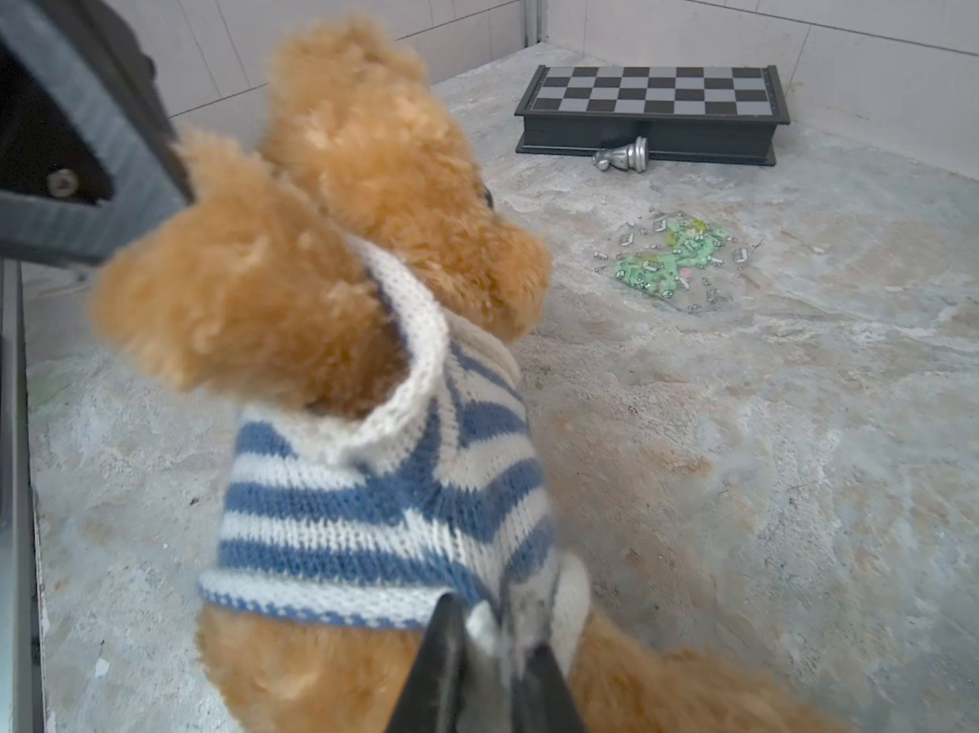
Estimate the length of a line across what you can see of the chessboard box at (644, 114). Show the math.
Real size ≈ 24.7 cm
Edges: (514, 114), (788, 115)
Apparent size = sqrt((788 - 514)^2 + (115 - 114)^2) = 274 px
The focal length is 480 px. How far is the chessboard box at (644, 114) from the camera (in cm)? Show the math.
Distance from the camera = focal length * real size / apparent size = 480 * 24.7 / 274 = 43.3 cm
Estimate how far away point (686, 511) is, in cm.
24.8
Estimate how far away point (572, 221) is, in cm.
41.9
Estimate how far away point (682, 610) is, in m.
0.219
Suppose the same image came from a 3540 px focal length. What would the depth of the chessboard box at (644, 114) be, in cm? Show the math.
Distance from the camera = focal length * real size / apparent size = 3540 * 24.7 / 274 = 319.1 cm
